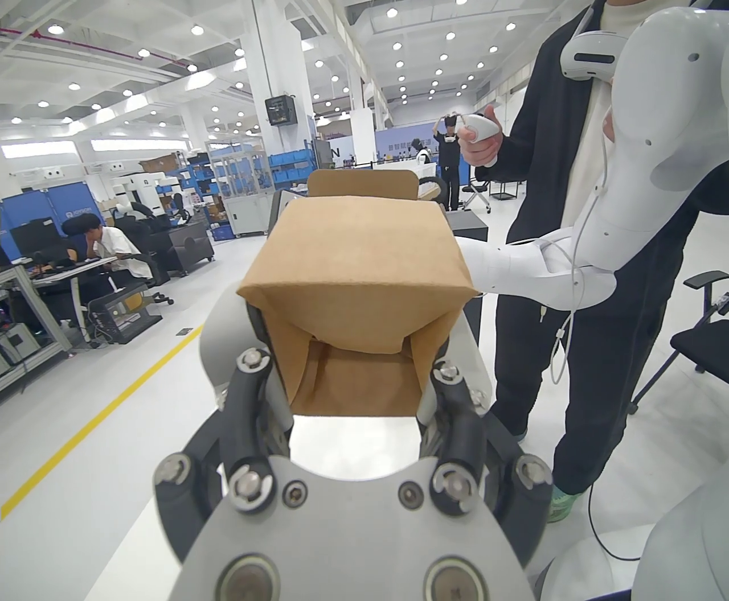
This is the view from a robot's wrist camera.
Identify the one closer to the camera: pixel (x=142, y=277) or pixel (x=519, y=515). -> pixel (x=519, y=515)
Identify the one closer to the camera: pixel (x=175, y=198) or pixel (x=335, y=323). -> pixel (x=335, y=323)
Identify the one closer to the camera: pixel (x=626, y=65) or pixel (x=581, y=359). -> pixel (x=626, y=65)
How far into the scene is pixel (x=73, y=476), counting from the camera, in meters? Round it. -> 1.25 meters
Between pixel (x=335, y=323) and pixel (x=142, y=277), how far is it, in meters? Round it. -> 3.45 meters
